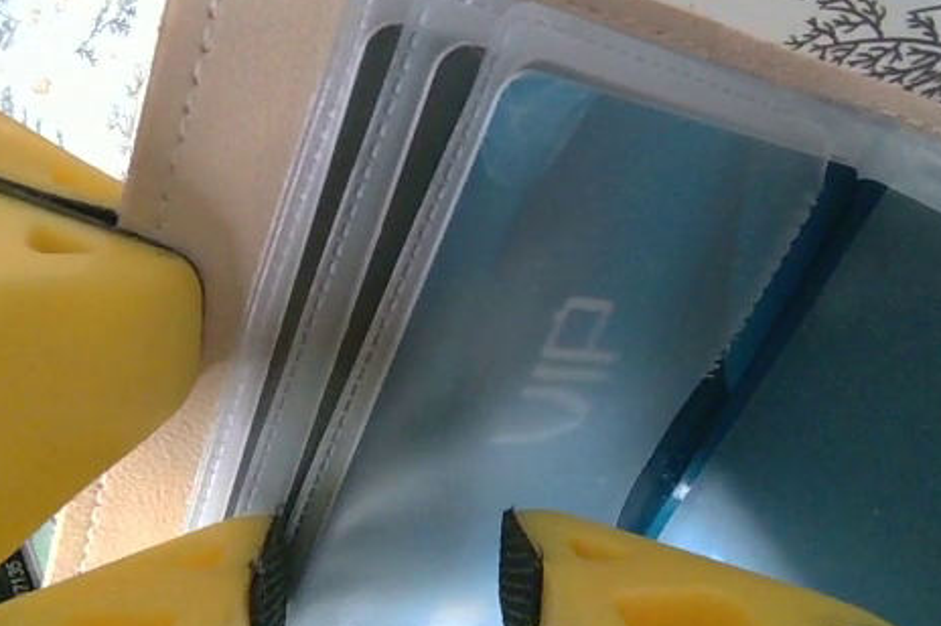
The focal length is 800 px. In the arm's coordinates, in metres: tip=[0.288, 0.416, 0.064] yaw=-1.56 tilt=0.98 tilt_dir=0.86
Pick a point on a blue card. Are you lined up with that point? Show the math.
Blue card: at (585, 310)
Where the gripper would land if lowered vertically: (397, 548)
Error right in the image ≈ 0.020 m
Error up in the image ≈ 0.027 m
Image right, in the arm's axes = (cos(yaw), sin(yaw)) = (cos(-1.56), sin(-1.56)) = (0.011, -1.000)
Image up, in the arm's axes = (-sin(yaw), cos(yaw)) = (1.000, 0.011)
Move = error right × image right + error up × image up = 0.020 × (0.011, -1.000) + 0.027 × (1.000, 0.011) = (0.027, -0.020) m
New position = tip + move = (0.288, 0.416) + (0.027, -0.020) = (0.315, 0.396) m
Distance to move = √(0.027² + (-0.020)²) = 0.034 m
Lined up (within 0.02 m)? 0.034 ≥ 0.02, so no
